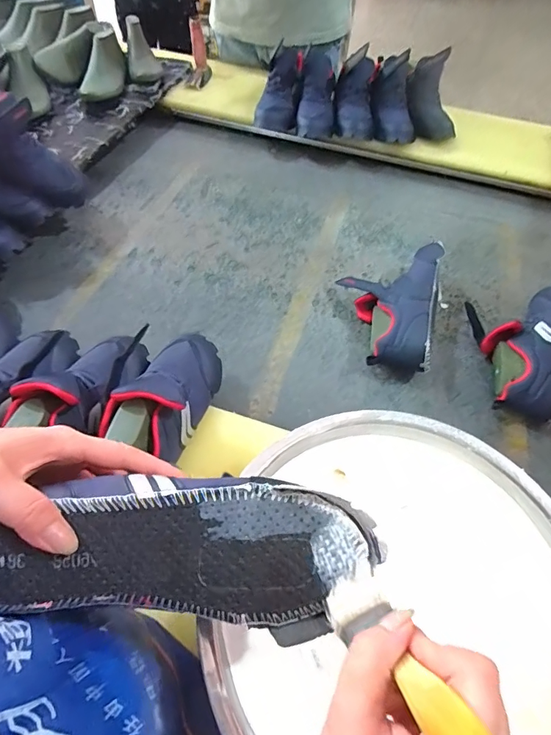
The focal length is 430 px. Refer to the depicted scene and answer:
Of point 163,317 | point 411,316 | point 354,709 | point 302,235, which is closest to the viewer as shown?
point 354,709

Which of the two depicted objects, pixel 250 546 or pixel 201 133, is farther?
pixel 201 133

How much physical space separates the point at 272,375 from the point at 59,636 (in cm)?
43.1

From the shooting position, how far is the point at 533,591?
1.249ft

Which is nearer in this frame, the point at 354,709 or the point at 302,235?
the point at 354,709

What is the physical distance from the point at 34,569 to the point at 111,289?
0.566 meters

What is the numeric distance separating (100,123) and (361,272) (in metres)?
0.688

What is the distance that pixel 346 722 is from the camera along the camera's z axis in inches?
7.39

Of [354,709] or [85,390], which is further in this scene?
[85,390]

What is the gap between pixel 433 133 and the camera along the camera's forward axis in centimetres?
104.1

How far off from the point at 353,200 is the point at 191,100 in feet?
1.691

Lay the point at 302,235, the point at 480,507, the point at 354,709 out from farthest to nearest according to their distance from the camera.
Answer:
the point at 302,235 → the point at 480,507 → the point at 354,709

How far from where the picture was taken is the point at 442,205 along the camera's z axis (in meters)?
0.937

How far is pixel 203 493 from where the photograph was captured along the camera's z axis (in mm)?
259

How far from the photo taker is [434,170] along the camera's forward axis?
3.197ft

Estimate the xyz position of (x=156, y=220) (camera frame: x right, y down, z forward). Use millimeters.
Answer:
(-236, -289, 849)

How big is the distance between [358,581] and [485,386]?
0.484 m

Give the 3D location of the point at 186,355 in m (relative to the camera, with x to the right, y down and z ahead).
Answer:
(-0.114, -0.015, 0.550)

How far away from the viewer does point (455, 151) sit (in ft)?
3.216

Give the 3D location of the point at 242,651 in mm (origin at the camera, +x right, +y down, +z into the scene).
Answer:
(-27, 230, 348)

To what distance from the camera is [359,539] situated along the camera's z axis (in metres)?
0.282

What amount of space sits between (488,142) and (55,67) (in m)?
1.028

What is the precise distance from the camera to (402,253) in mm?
838
